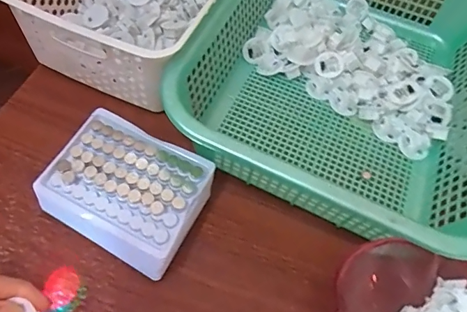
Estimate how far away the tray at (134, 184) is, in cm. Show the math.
Edge pixels: (62, 149), (190, 229)
True size ≈ 13.9 cm
Size in pixels = √((190 − 62)² + (229 − 149)²) = 151 px
Focal length ≈ 410 px
Depth = focal length × true size ÷ size in pixels = 410 × 13.9 ÷ 151 = 37.7 cm
